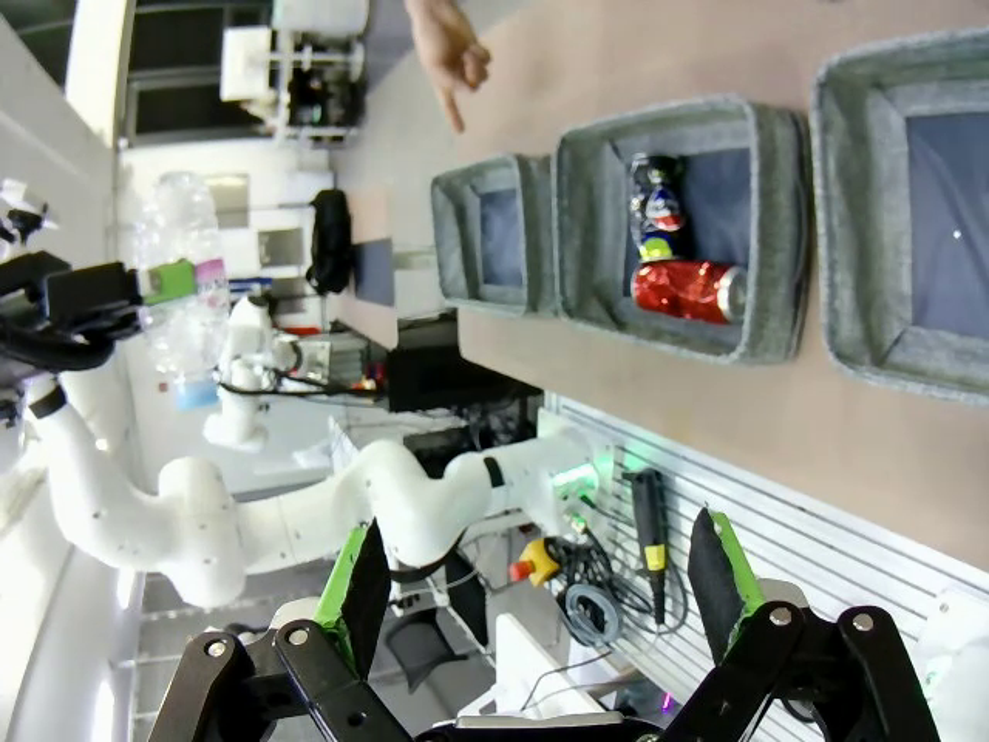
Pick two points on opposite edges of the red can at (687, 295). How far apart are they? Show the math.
Actual size ≈ 5.5 cm
Endpoints: (684, 318), (694, 261)
Size in pixels = √((694 − 684)² + (318 − 261)²) = 58 px
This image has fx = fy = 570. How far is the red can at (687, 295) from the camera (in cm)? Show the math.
Depth = focal length × actual size / size in pixels = 570 × 5.5 / 58 = 54.1 cm
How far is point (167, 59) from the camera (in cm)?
458.9
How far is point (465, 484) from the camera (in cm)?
89.1
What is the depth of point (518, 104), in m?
0.81
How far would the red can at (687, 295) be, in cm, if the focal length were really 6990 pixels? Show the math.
Depth = focal length × actual size / size in pixels = 6990 × 5.5 / 58 = 662.8 cm
